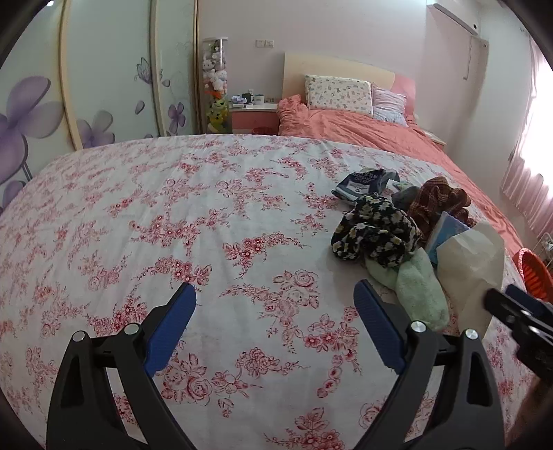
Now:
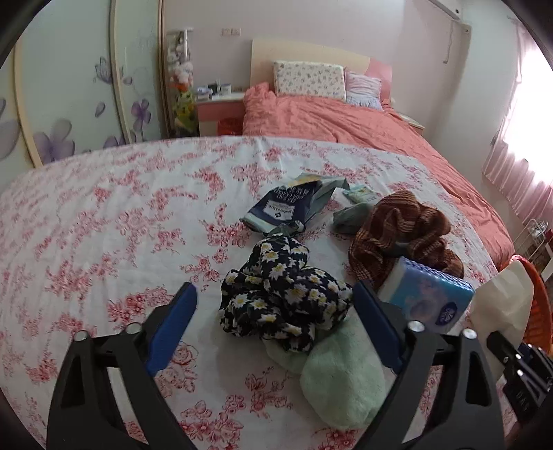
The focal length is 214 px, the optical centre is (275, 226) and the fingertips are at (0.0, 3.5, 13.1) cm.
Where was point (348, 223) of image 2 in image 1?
[403, 200]
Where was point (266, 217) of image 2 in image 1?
[350, 191]
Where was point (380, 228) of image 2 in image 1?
[426, 199]
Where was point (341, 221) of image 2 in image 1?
[398, 199]
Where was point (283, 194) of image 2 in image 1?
[360, 176]
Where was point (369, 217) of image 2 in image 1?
[418, 193]
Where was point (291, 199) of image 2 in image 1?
[365, 181]
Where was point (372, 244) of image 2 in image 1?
[422, 210]
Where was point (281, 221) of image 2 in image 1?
[361, 194]
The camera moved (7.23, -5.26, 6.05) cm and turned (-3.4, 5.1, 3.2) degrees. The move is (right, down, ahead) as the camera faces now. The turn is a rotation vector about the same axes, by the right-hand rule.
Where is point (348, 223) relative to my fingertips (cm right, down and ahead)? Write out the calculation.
Match in image 1: (403, 200)
Lens distortion: too large to triangulate
Depth by eye ≈ 18.7 cm
Right of the camera ≈ 6.7 cm
Down from the camera ≈ -0.3 cm
Offset = (right, down, depth) - fingertips = (6.7, -0.3, 18.7) - (0.0, 3.5, 13.1) = (6.7, -3.8, 5.6) cm
Is that point where the fingertips would close? no
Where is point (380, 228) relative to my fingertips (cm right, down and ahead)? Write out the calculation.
Match in image 1: (426, 199)
Lens distortion: too large to triangulate
Depth by eye ≈ 14.9 cm
Right of the camera ≈ 8.0 cm
Down from the camera ≈ 0.1 cm
Offset = (right, down, depth) - fingertips = (8.0, 0.1, 14.9) - (0.0, 3.5, 13.1) = (8.0, -3.4, 1.8) cm
Is that point where the fingertips would close? no
